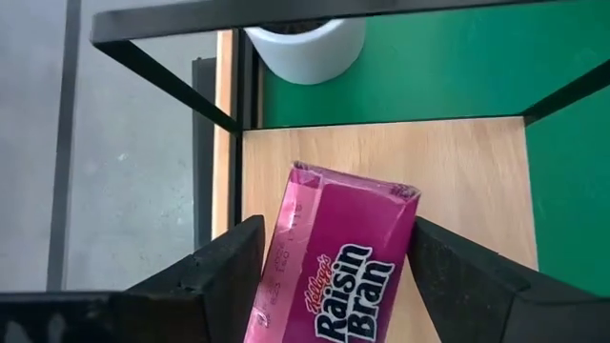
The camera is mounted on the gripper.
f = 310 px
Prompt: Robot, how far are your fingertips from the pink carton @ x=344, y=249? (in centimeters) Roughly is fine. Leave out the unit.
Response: 2

